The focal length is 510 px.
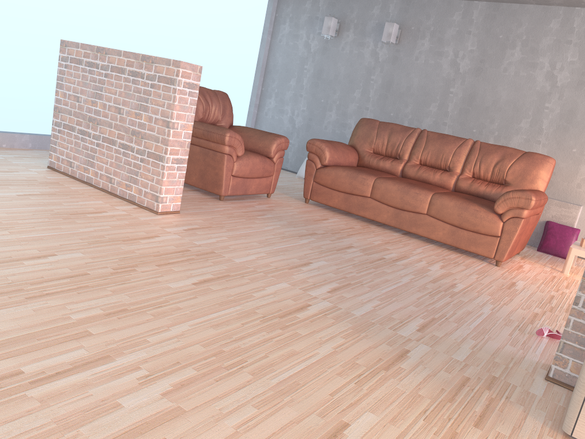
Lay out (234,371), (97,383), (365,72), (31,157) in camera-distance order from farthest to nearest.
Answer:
(365,72) > (31,157) > (234,371) > (97,383)

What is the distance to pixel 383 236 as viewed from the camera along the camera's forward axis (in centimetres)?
439

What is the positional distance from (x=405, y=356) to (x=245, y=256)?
1230 millimetres

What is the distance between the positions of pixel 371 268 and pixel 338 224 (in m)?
1.17

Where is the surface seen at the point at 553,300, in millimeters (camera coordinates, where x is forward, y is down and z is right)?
(3488, 561, 1796)

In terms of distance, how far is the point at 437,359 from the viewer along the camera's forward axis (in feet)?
7.20

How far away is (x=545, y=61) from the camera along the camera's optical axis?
5381 mm

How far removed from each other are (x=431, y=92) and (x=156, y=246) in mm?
4359

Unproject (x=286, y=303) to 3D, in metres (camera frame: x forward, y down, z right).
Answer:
(2.46, 0.41, -0.03)

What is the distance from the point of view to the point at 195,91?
3510 millimetres

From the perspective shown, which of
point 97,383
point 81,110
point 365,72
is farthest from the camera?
point 365,72

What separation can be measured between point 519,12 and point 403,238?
3019mm

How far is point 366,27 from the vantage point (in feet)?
21.3

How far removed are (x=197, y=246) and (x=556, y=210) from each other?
157 inches

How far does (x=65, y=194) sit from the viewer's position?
3.59 m

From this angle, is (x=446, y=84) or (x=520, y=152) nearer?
(x=520, y=152)

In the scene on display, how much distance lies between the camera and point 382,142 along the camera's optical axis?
538 centimetres

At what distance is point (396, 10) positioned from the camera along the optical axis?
6.27 m

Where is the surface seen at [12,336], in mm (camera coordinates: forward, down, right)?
(1688, 391, -932)

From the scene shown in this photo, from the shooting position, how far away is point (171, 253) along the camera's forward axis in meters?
2.82

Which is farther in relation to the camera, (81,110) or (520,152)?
(520,152)

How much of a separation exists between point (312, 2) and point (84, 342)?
6266 millimetres

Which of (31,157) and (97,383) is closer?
(97,383)
